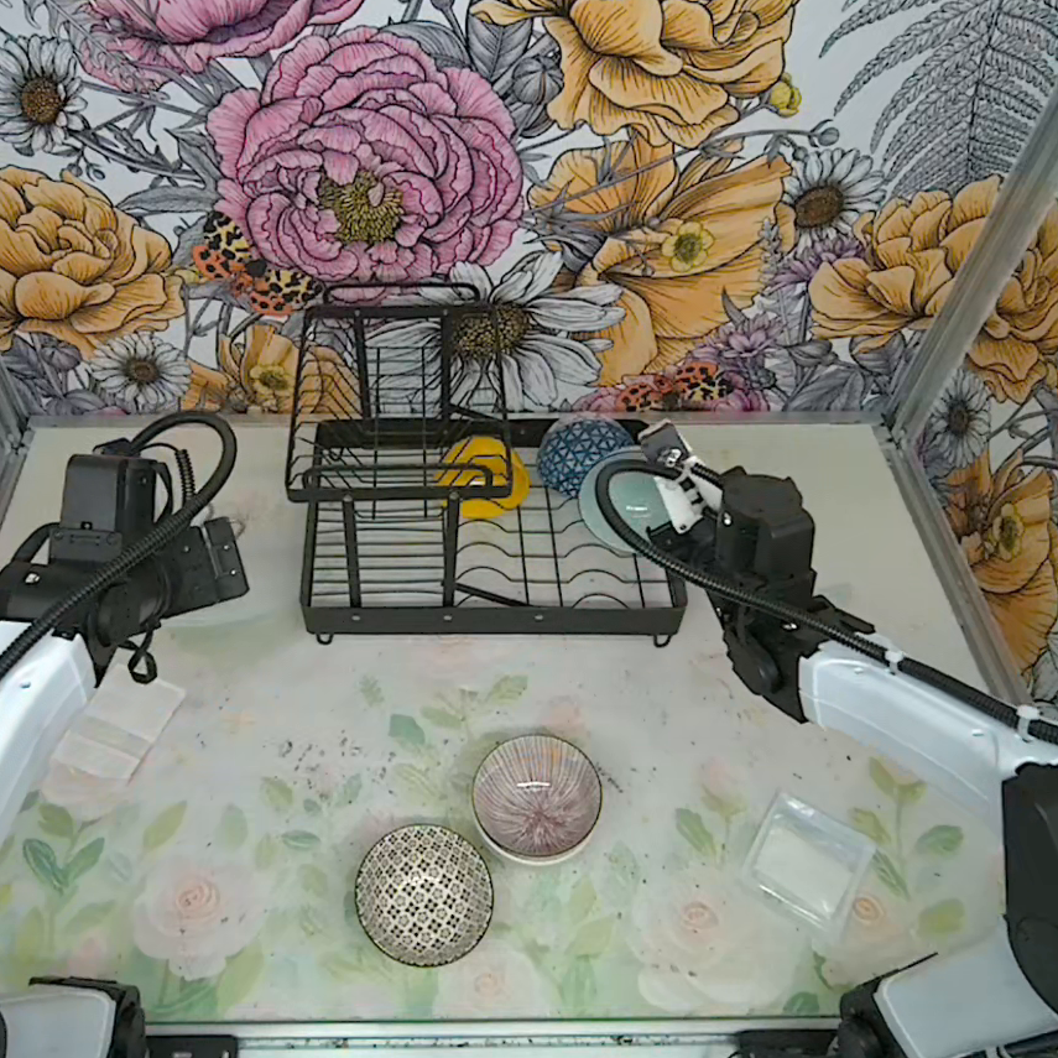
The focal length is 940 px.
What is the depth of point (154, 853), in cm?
88.1
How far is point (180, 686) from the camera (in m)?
0.992
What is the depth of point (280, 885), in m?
0.860
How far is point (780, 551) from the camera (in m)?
0.668
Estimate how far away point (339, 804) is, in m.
0.910
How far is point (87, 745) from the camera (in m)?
0.947
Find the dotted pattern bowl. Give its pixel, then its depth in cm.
(426, 895), 84.5 cm
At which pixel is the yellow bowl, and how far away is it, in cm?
(481, 462), 83.8 cm
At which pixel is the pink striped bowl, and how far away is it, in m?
(540, 797), 0.877 m
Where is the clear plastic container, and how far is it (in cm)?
(804, 864), 87.4 cm
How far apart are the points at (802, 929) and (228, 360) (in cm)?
89.8
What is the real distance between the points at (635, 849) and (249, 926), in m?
0.360
